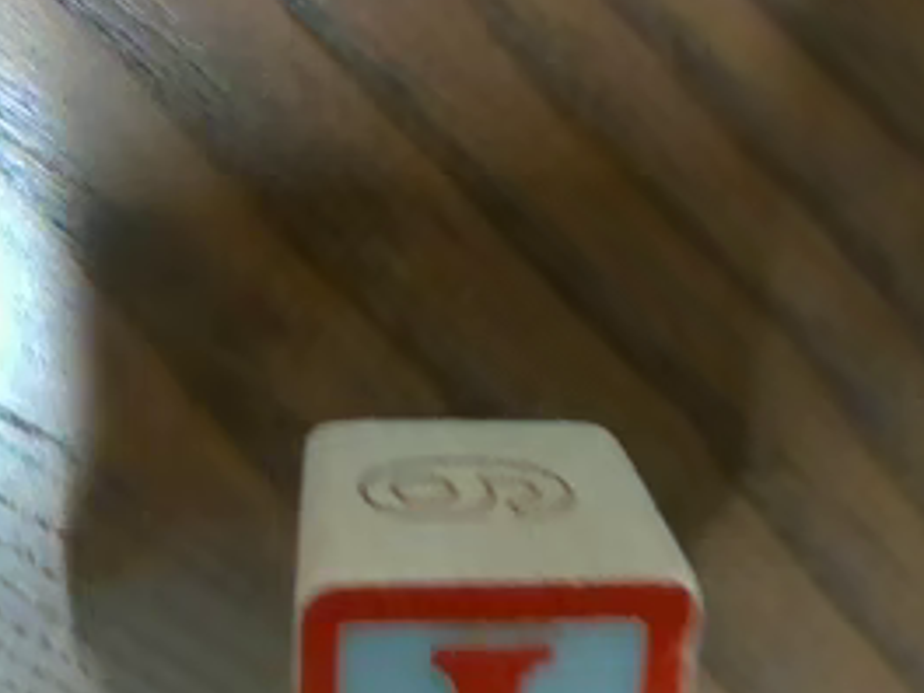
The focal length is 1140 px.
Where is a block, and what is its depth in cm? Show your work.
Location: (498, 586)
Edge pixels: (299, 661), (691, 661)
Apparent span = 691 - 299 = 392 px
True span ≈ 2.9 cm
Distance = focal length · true span / apparent span = 1140 · 2.9 / 392 = 8.4 cm
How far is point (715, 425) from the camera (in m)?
0.113
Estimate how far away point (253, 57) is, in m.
0.096
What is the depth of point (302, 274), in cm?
10.3
